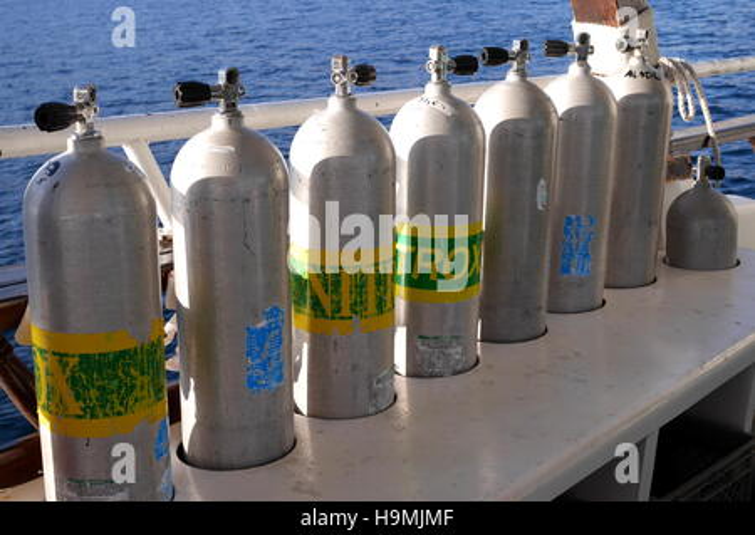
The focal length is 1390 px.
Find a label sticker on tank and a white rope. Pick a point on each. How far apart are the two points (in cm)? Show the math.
Label sticker on tank: at (99, 381), depth ≈ 194.8 cm
White rope: at (687, 98), depth ≈ 332.2 cm
Difference in the image plane ≈ 126.6 cm
Depth difference = 332.2 − 194.8 = 137.4 cm
Distance = √(difference in the image plane² + depth difference²) = √(126.6² + 137.4²) = 186.8 cm
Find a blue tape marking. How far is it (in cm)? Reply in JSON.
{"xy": [265, 353], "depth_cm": 213.6}
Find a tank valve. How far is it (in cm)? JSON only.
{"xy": [212, 93], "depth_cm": 208.0}
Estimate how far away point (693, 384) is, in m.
2.536
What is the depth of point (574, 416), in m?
2.374
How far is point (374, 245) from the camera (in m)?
2.264
